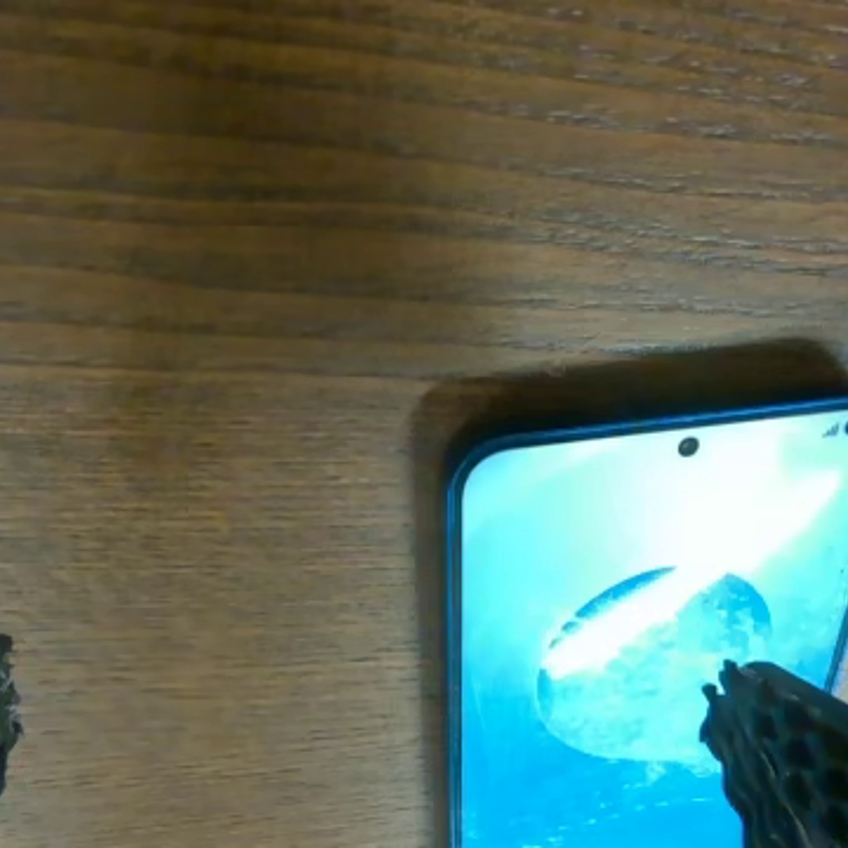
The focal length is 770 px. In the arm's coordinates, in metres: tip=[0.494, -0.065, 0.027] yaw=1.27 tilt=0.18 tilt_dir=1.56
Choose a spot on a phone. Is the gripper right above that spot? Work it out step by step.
Phone: pixel (663, 540)
Where the gripper would land: (338, 550)
Gap right in the picture ≈ 0.052 m
Gap up in the picture ≈ 0.004 m
Picture right, in the arm's axes = (cos(yaw), sin(yaw)) = (cos(1.27), sin(1.27)) = (0.296, 0.955)
Picture up, in the arm's axes = (-sin(yaw), cos(yaw)) = (-0.955, 0.296)
Move = gap right × picture right + gap up × picture up = 0.052 × (0.296, 0.955) + 0.004 × (-0.955, 0.296) = (0.012, 0.051) m
New position = tip + move = (0.494, -0.065) + (0.012, 0.051) = (0.506, -0.014) m
Length of the move = √(0.012² + 0.051²) = 0.052 m
Lined up (within 0.02 m)? 0.052 ≥ 0.02, so no
